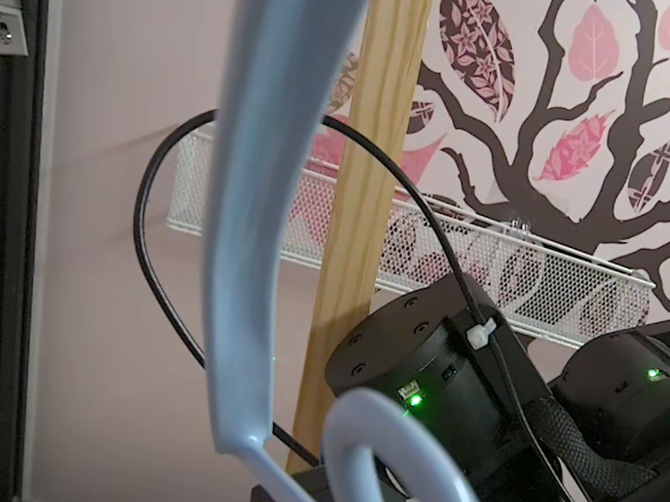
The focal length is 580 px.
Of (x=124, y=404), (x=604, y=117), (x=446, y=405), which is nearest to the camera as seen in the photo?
(x=446, y=405)

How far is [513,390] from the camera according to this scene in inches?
8.61

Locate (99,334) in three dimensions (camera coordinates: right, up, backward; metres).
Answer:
(-0.234, -0.084, -0.622)

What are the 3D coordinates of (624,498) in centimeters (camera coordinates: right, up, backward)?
(11.1, -8.9, -19.9)

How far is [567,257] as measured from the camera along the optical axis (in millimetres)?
571

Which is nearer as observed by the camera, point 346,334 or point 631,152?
point 346,334

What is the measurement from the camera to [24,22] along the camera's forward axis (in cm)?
53.3

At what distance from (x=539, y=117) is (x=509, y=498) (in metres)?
0.407

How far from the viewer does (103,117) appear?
0.576 meters

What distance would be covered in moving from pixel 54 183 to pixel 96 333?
0.459ft

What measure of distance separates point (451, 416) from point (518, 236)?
39.0cm

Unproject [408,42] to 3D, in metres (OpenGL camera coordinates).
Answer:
(0.031, 0.077, -0.243)

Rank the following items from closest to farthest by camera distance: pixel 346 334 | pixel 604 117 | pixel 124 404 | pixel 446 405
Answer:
1. pixel 446 405
2. pixel 346 334
3. pixel 604 117
4. pixel 124 404

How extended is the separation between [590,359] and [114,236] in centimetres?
47.9

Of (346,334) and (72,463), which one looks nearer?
(346,334)

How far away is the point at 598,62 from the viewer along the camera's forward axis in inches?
20.93

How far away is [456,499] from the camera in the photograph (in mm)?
63

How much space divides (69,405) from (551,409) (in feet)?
1.846

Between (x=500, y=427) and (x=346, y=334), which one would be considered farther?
(x=346, y=334)

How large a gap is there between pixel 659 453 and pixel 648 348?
0.053m

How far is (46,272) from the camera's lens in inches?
24.05

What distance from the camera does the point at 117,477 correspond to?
2.151ft

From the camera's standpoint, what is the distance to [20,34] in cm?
52.4
